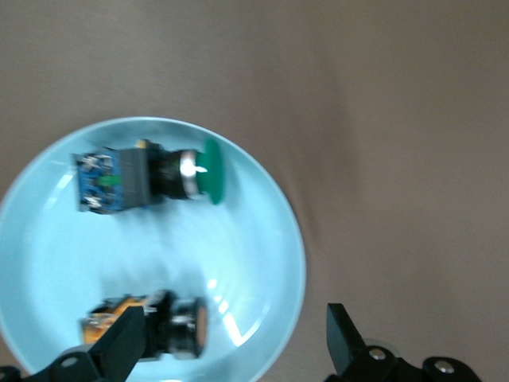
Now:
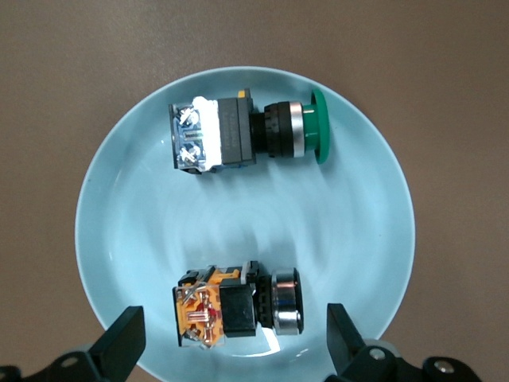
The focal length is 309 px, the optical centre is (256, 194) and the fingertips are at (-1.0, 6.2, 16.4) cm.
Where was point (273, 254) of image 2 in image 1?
[184, 282]
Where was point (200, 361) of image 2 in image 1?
out of view
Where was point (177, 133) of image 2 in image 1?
[82, 179]
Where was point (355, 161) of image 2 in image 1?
[256, 199]
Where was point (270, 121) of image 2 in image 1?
[166, 169]
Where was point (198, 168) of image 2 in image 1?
[101, 211]
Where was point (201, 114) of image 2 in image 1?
[105, 163]
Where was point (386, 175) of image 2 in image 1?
[280, 213]
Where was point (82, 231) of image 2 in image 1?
out of view
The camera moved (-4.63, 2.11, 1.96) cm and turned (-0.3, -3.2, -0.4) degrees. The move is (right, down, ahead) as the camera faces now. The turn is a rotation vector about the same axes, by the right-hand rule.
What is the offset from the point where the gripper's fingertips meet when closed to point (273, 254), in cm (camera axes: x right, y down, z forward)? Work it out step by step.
Same point in image 1: (184, 282)
Lens distortion: small
Without the rotation = (184, 282) rotated by (0.3, 3.2, 0.4) degrees = (201, 279)
Shift in x = 201 - 273 = -72 px
Pixels from centre = 201 - 256 = -55 px
Depth = (focal length * move right - pixels from centre * move ahead) / shift = (309 * (-4.63) - (-55) * 1.96) / (-72) = (-1430.67 - (-107.8)) / (-72) = -1322.87 / (-72) = 18.4 cm
Right of the camera = (x - centre x) * depth / focal length = (273 - 256) * 18.4 / 309 = 1.0 cm
Down from the camera = (y - centre y) * depth / focal length = (254 - 194) * 18.4 / 309 = 3.6 cm
From the fingertips = (right, down, depth) - fingertips = (1.0, 3.6, 18.4) - (-1.0, 6.2, 16.4) = (2.0, -2.6, 2.0) cm
Between the fingers? no
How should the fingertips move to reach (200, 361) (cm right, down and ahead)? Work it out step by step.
Same point in image 1: out of view, so can't triangulate
Depth by eye ≈ 18.3 cm
Right of the camera = (x - centre x) * depth / focal length = (200 - 256) * 18.3 / 309 = -3.3 cm
Down from the camera = (y - centre y) * depth / focal length = (361 - 194) * 18.3 / 309 = 9.9 cm
From the fingertips = (right, down, depth) - fingertips = (-3.3, 9.9, 18.3) - (-1.0, 6.2, 16.4) = (-2.3, 3.7, 1.9) cm
Between the fingers? no
